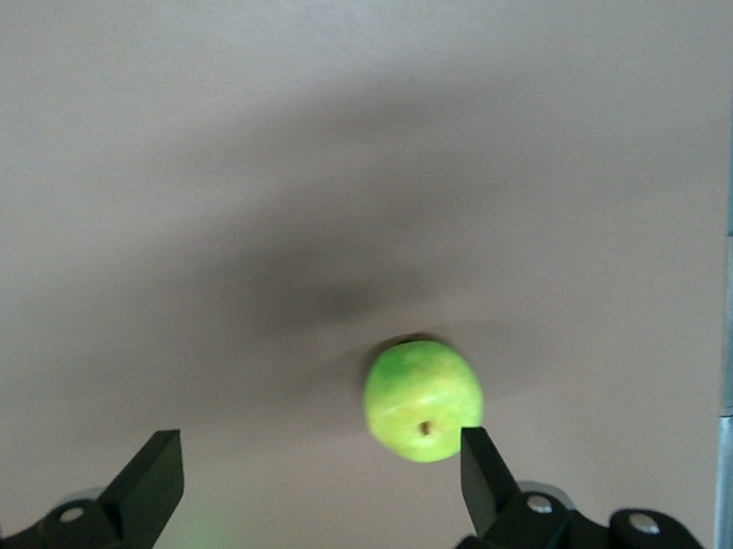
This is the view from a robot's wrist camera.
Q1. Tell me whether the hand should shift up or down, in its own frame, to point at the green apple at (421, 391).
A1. Down

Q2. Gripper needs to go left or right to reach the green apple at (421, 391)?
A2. Right

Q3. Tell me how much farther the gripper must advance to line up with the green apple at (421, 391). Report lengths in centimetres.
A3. 14.4 centimetres

